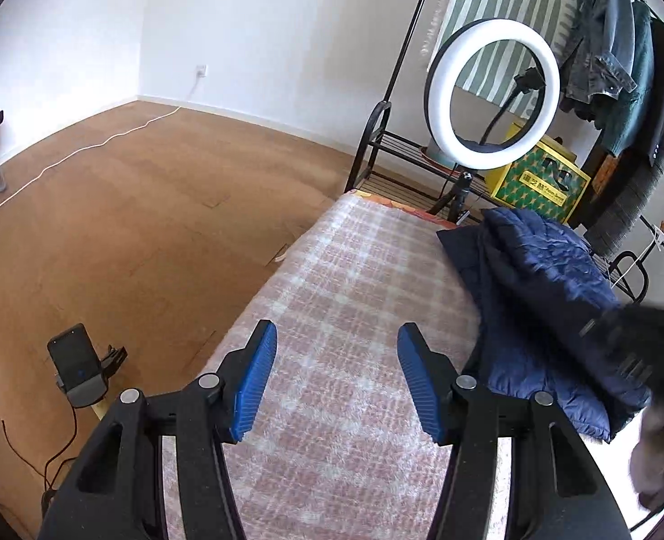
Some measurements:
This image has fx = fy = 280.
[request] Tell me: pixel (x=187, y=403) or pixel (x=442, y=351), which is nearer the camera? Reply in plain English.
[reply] Of pixel (x=187, y=403) and pixel (x=442, y=351), the one in front from the camera's view is pixel (x=187, y=403).
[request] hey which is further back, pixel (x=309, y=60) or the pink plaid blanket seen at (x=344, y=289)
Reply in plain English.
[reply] From the camera's viewpoint, the farther of pixel (x=309, y=60) and the pink plaid blanket seen at (x=344, y=289) is pixel (x=309, y=60).
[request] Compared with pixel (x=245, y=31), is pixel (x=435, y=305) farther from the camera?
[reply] no
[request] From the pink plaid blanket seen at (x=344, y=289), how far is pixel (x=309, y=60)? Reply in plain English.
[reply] Measured in 3D, the distance from the pink plaid blanket seen at (x=344, y=289) to pixel (x=309, y=60) is 1406 mm.
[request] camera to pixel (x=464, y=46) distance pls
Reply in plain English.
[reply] Pixel (x=464, y=46) is at a depth of 220 mm.
